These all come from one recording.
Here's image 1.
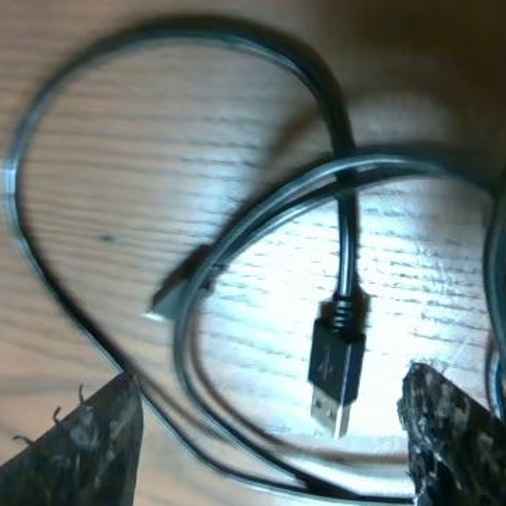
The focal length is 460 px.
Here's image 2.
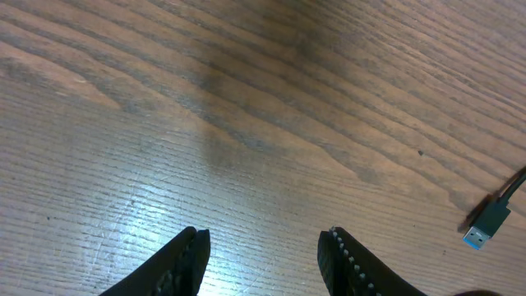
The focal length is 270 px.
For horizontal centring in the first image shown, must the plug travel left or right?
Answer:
Left
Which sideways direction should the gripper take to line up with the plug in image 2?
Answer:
Right
